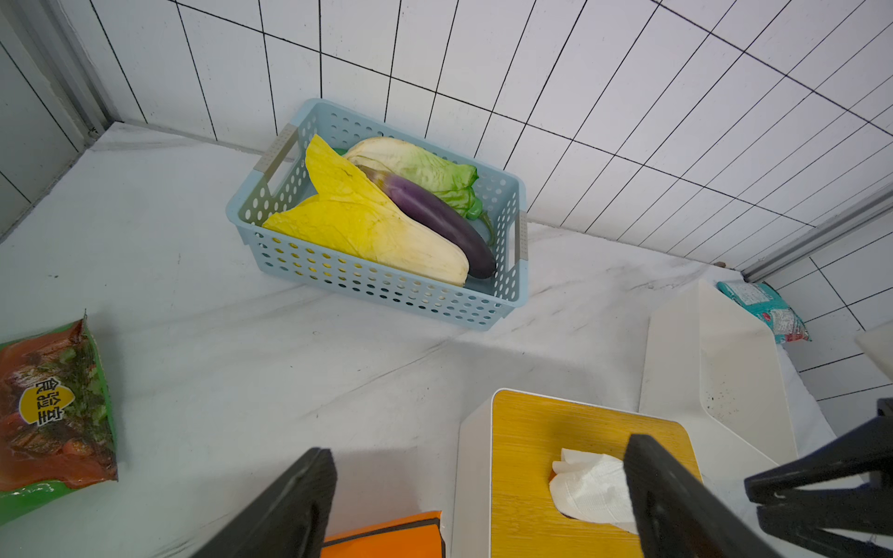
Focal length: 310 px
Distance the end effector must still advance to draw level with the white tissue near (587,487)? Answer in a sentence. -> Looking down the gripper's axis, the fingertips are behind the white tissue near (587,487) by 8 cm.
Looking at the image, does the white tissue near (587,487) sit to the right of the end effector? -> Yes.
